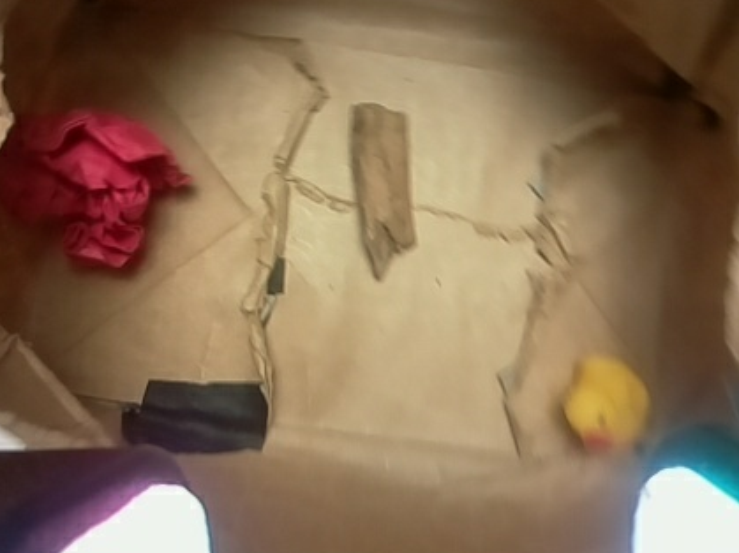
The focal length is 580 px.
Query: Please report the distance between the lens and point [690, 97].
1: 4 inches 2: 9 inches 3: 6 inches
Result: 2: 9 inches
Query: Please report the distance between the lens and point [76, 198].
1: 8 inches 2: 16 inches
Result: 1: 8 inches
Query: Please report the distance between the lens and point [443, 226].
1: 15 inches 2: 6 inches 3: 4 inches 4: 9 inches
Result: 4: 9 inches
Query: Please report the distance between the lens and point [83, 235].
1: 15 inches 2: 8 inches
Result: 2: 8 inches
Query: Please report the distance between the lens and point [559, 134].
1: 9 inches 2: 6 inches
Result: 1: 9 inches
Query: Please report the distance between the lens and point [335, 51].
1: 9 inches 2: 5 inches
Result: 1: 9 inches
